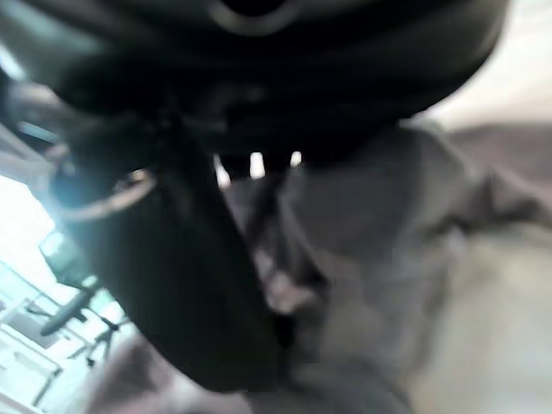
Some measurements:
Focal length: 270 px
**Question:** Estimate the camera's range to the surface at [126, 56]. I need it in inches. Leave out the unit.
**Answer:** 1.7

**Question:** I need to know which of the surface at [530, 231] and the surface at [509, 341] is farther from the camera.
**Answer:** surface at [530, 231]

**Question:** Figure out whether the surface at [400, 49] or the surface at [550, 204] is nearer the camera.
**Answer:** surface at [400, 49]

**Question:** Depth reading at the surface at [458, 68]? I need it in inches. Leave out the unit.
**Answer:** 2.3

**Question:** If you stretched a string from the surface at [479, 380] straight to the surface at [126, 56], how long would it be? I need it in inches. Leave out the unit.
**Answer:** 4.7

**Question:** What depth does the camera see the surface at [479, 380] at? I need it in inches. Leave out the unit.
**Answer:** 3.1

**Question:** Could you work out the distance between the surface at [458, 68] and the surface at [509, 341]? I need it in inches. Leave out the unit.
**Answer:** 3.1

